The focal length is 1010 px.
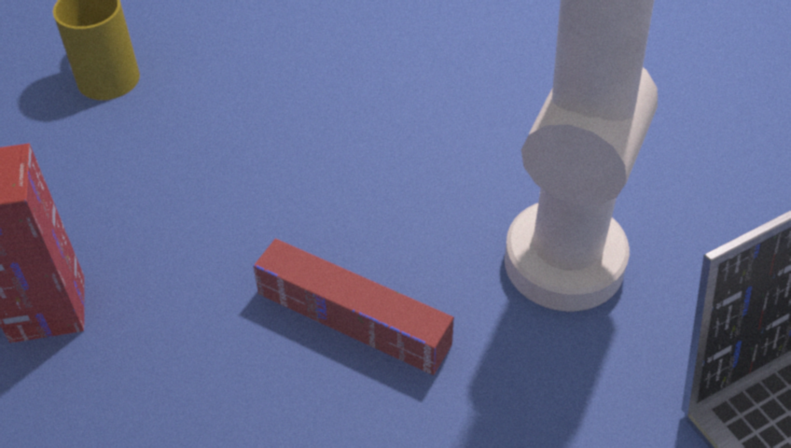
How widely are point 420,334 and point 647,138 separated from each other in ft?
1.266

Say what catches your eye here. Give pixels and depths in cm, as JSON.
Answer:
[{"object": "box", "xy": [34, 255], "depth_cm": 86.1}]

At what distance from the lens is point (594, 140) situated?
2.610 feet

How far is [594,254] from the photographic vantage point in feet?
3.095

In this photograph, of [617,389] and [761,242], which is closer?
[761,242]

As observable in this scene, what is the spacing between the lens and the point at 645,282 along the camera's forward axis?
38.83 inches

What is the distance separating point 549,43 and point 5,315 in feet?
2.250

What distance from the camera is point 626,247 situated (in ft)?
3.184

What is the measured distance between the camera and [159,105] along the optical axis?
3.776 ft

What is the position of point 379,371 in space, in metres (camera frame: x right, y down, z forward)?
(-0.015, 0.135, 0.924)

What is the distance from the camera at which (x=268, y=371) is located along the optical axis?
926 millimetres

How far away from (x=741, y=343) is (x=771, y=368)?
0.077m

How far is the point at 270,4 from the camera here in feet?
4.156

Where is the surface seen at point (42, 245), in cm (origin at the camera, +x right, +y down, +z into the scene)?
(-29.8, 1.8, 85.3)

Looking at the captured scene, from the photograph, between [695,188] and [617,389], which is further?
[695,188]

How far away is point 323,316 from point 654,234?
13.68 inches

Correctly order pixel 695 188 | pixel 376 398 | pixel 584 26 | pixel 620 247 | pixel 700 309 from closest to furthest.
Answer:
pixel 584 26, pixel 700 309, pixel 376 398, pixel 620 247, pixel 695 188

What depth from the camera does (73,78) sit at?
46.52 inches
